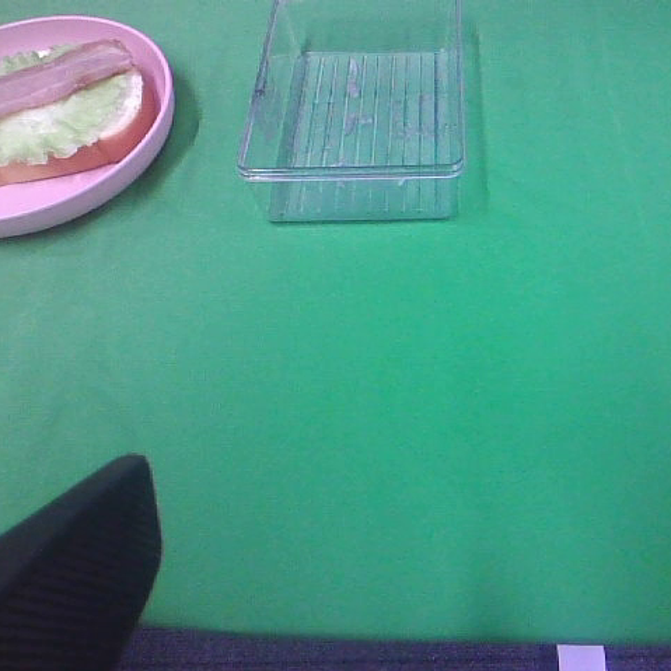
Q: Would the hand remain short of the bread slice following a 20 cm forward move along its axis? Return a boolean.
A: True
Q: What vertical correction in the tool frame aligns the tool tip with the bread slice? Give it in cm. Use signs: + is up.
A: 2.3
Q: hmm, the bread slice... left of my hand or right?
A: left
